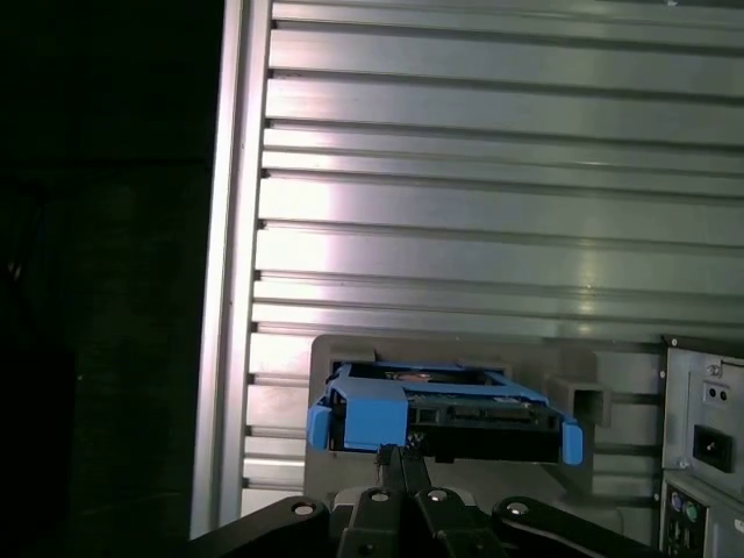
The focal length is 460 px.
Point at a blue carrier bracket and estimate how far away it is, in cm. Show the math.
Pixel: (450, 412)
Edge pixels: (311, 406), (575, 419)
Size in the image = √((575 - 311)² + (419 - 406)²) = 264 px
Real size ≈ 11.4 cm
Depth = focal length · real size / size in the image = 460 · 11.4 / 264 = 19.9 cm
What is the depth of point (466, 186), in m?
0.360
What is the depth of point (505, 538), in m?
0.107
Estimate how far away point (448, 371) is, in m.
0.325
